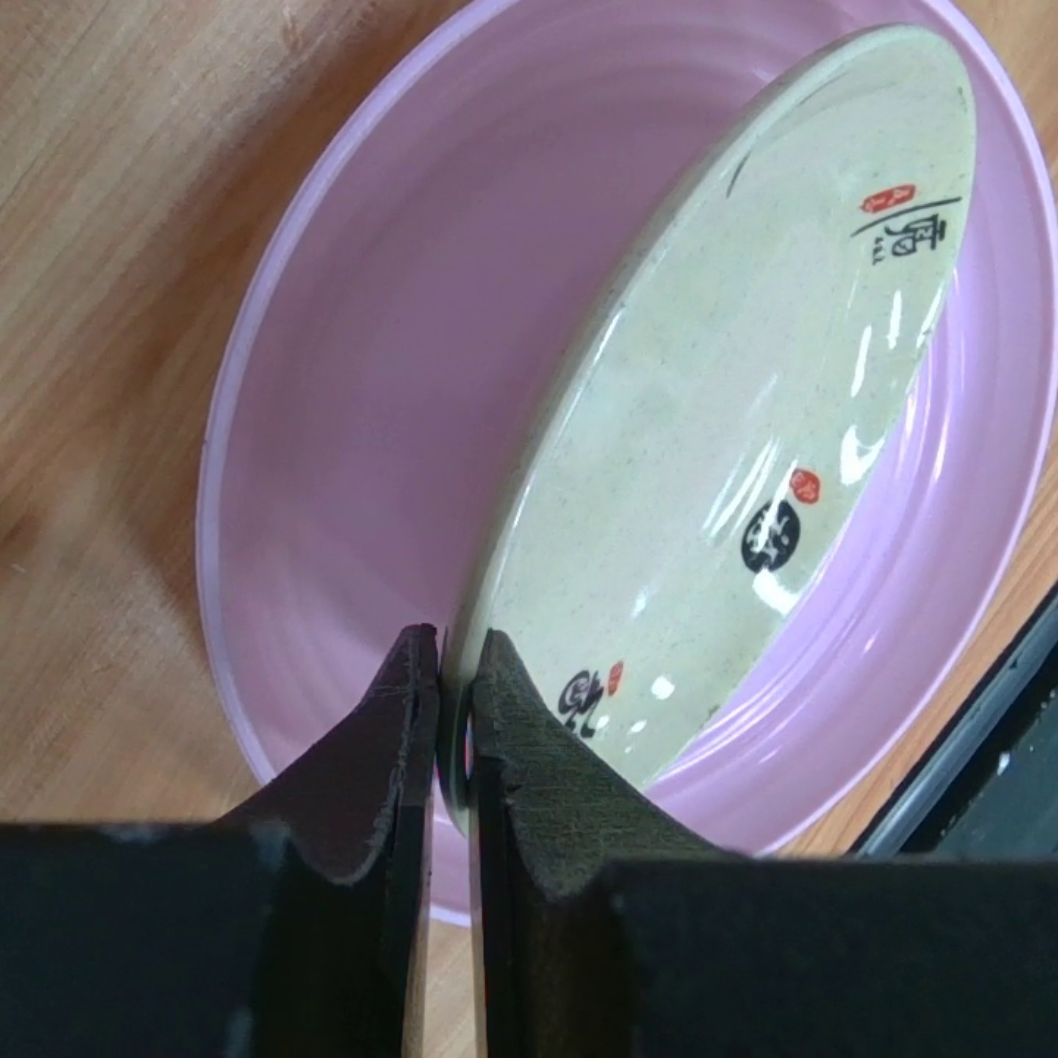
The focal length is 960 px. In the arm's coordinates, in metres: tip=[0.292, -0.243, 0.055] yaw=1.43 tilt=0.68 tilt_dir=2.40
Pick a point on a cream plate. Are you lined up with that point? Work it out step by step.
Cream plate: at (717, 416)
Going straight down, the gripper lands at: (361, 565)
Offset right in the image ≈ 0.068 m
Offset up in the image ≈ 0.029 m
Image right, in the arm's axes = (cos(yaw), sin(yaw)) = (cos(1.43), sin(1.43)) = (0.140, 0.990)
Image up, in the arm's axes = (-sin(yaw), cos(yaw)) = (-0.990, 0.140)
Move = offset right × image right + offset up × image up = 0.068 × (0.140, 0.990) + 0.029 × (-0.990, 0.140) = (-0.019, 0.071) m
Goal = tip + move = (0.292, -0.243) + (-0.019, 0.071) = (0.273, -0.172) m
Length of the move = √((-0.019)² + 0.071²) = 0.073 m
Lined up (within 0.02 m)? 0.073 ≥ 0.02, so no
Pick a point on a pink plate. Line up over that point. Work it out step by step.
Pink plate: at (495, 171)
Going straight down, the gripper lands at: (361, 565)
Offset right in the image ≈ 0.026 m
Offset up in the image ≈ 0.073 m
Image right, in the arm's axes = (cos(yaw), sin(yaw)) = (cos(1.43), sin(1.43)) = (0.140, 0.990)
Image up, in the arm's axes = (-sin(yaw), cos(yaw)) = (-0.990, 0.140)
Move = offset right × image right + offset up × image up = 0.026 × (0.140, 0.990) + 0.073 × (-0.990, 0.140) = (-0.069, 0.036) m
Goal = tip + move = (0.292, -0.243) + (-0.069, 0.036) = (0.223, -0.207) m
Length of the move = √((-0.069)² + 0.036²) = 0.078 m
Lined up before the move (within 0.02 m)? 0.078 ≥ 0.02, so no
